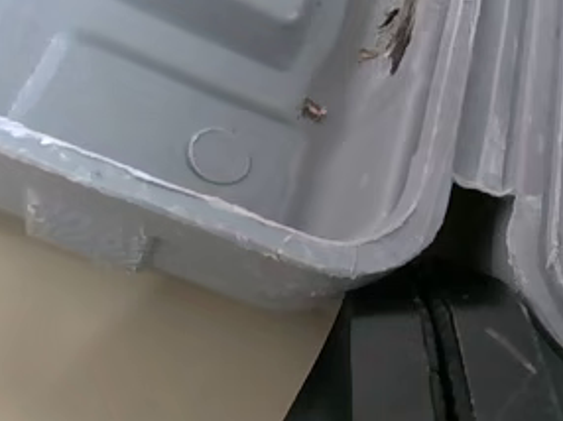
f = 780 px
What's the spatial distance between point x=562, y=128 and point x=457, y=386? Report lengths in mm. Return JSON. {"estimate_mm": 38}
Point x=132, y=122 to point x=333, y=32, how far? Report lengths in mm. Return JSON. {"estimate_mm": 34}
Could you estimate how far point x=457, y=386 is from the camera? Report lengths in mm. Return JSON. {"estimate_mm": 66}
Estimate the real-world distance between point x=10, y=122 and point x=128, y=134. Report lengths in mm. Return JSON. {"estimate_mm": 30}
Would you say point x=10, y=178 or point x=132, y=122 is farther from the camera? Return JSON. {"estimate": "point x=132, y=122"}
